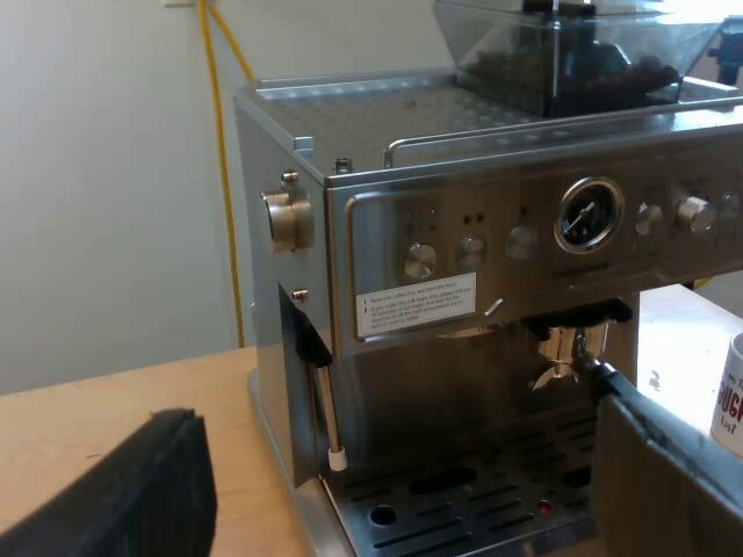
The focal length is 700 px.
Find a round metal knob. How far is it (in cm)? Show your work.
Pixel: (422, 255)
Endpoints: (417, 279), (423, 243)
Span in the image = sqrt((423 - 417)^2 + (279 - 243)^2) = 36 px
Real span ≈ 1.9 cm
Distance = focal length * real span / span in the image = 700 * 1.9 / 36 = 36.9 cm
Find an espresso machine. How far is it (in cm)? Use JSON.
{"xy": [462, 226], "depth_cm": 35.3}
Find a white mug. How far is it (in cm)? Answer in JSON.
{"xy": [726, 429], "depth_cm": 63.2}
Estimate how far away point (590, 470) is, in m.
0.543
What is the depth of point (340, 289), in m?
0.353
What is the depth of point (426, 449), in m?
0.562
